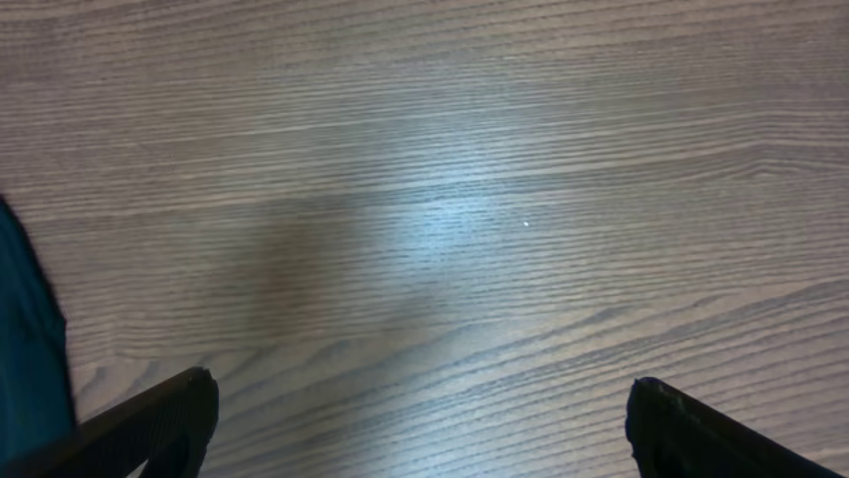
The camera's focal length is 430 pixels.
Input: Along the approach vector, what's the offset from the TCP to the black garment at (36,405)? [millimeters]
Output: 110 millimeters.
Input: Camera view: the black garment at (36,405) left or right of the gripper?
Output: Left.
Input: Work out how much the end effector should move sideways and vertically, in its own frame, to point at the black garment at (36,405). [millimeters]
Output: Left 228 millimeters, down 124 millimeters.
